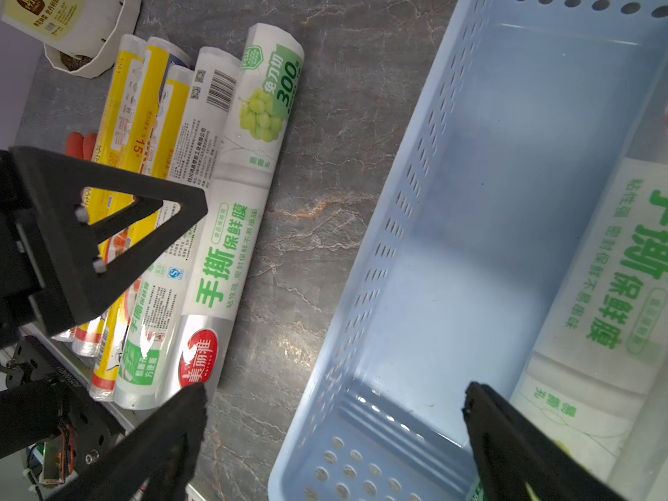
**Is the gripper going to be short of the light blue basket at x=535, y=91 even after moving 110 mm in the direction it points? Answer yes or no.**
Yes

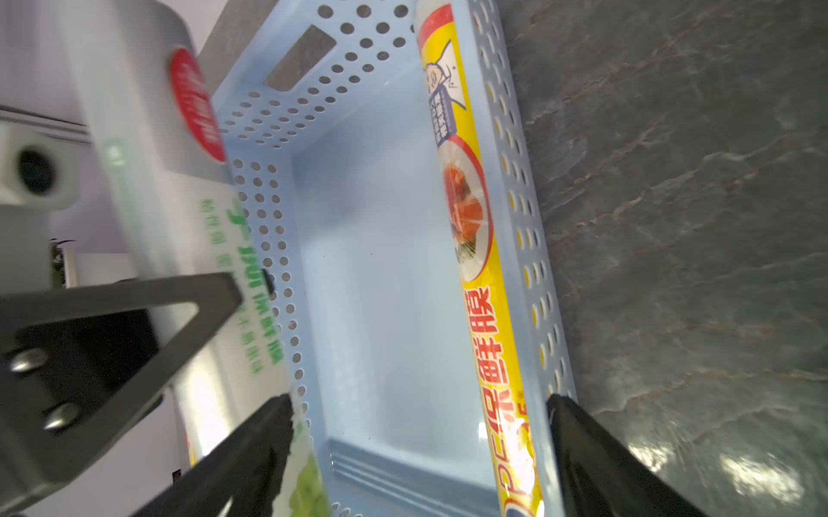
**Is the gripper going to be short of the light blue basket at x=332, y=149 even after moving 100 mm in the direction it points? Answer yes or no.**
Yes

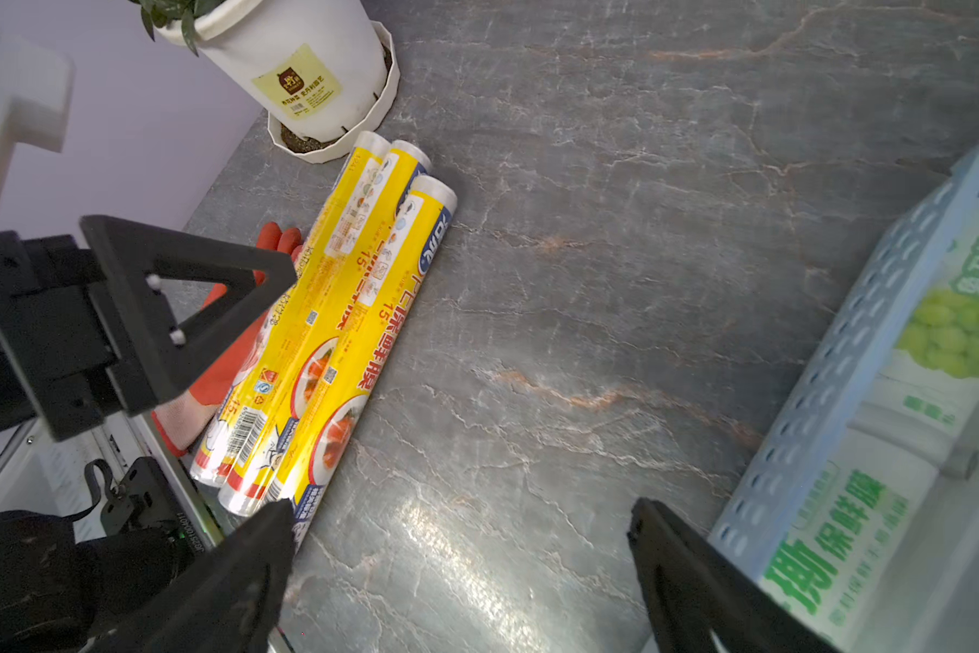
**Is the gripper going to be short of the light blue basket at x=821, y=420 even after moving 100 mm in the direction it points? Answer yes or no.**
No

